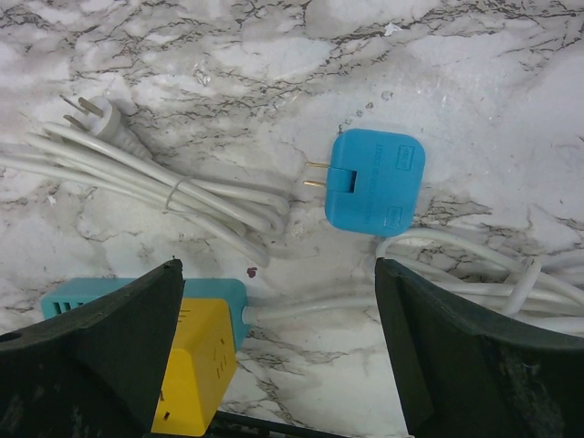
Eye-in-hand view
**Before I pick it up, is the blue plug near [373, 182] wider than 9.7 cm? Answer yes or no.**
No

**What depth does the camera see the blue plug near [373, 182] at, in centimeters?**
Approximately 22.2 cm

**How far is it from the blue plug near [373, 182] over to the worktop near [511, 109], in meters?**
Approximately 0.093 m

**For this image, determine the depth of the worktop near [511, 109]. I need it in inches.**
Approximately 8.4 in

